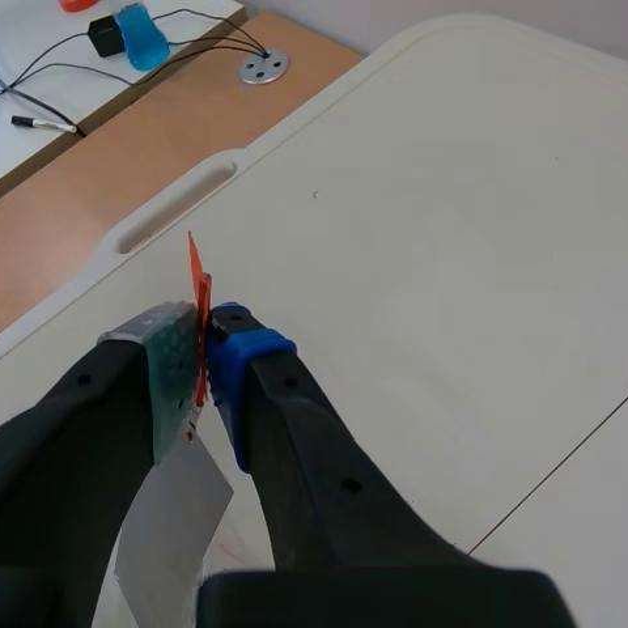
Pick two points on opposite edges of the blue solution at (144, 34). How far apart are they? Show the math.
Real span ≈ 5.5 cm
Edge pixels: (125, 44), (157, 29)
Span in the image = √((157 − 125)² + (44 − 29)²) = 35 px
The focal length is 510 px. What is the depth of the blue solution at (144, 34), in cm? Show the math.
Distance from the camera = focal length × real span ÷ span in the image = 510 × 5.5 ÷ 35 = 80.1 cm
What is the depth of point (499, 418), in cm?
23.9
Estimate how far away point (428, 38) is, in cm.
37.4
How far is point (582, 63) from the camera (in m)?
0.328
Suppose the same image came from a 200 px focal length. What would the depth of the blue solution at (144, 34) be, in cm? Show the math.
Distance from the camera = focal length × real span ÷ span in the image = 200 × 5.5 ÷ 35 = 31.4 cm
